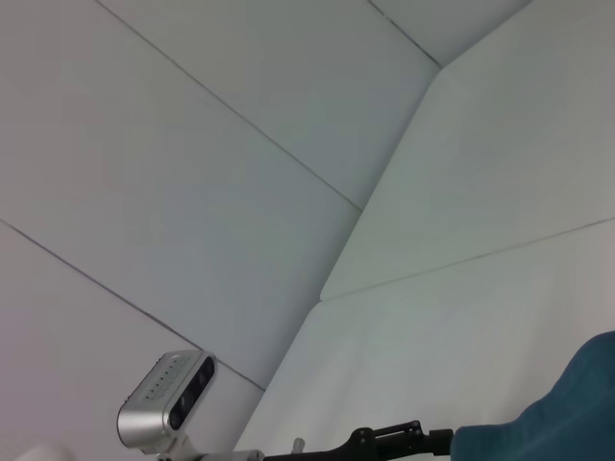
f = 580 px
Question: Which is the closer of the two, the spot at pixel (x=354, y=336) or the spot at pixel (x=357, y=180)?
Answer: the spot at pixel (x=354, y=336)

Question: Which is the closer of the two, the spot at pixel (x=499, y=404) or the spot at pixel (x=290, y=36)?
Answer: the spot at pixel (x=499, y=404)

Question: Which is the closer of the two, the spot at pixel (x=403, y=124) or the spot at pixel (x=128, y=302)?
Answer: the spot at pixel (x=128, y=302)

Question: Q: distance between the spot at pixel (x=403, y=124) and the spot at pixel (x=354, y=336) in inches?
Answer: ~22.0 inches

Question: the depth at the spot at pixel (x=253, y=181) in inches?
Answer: ~41.3 inches

